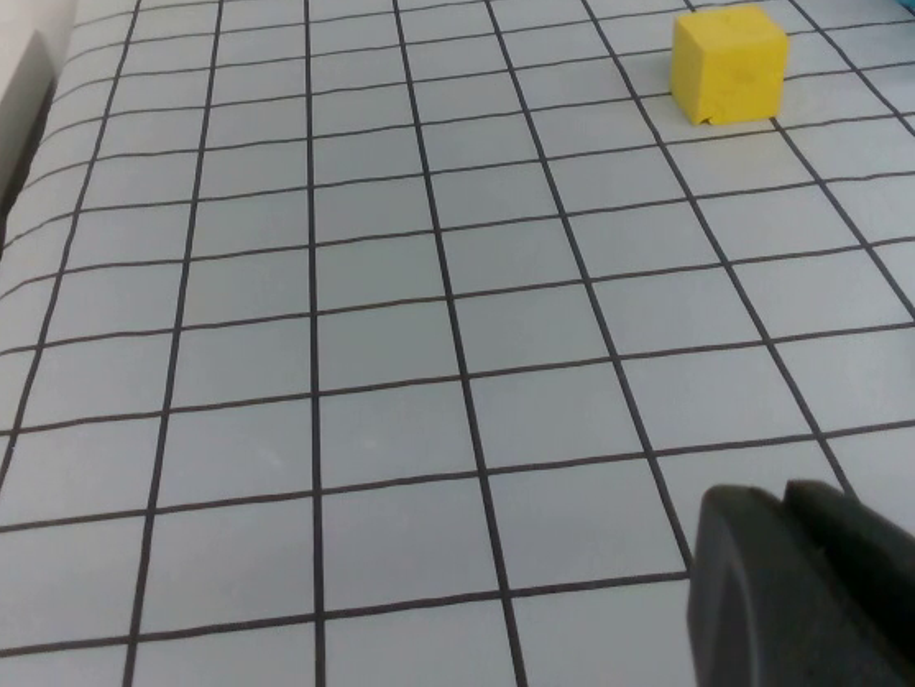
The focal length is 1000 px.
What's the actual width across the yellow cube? 48 mm
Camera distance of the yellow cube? 423 mm
